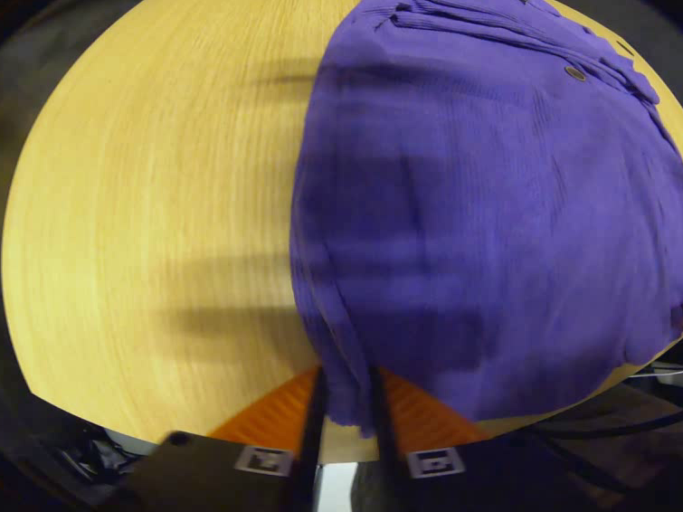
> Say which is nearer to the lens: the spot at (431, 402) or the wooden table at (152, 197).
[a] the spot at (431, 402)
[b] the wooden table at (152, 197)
a
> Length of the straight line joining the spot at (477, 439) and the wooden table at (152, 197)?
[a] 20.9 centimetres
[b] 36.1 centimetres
a
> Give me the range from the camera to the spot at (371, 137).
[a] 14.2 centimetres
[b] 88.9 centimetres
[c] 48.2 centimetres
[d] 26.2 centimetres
a
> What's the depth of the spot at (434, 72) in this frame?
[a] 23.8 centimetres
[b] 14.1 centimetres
b
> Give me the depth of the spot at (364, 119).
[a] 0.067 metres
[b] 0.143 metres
b
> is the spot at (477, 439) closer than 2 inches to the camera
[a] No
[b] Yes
a
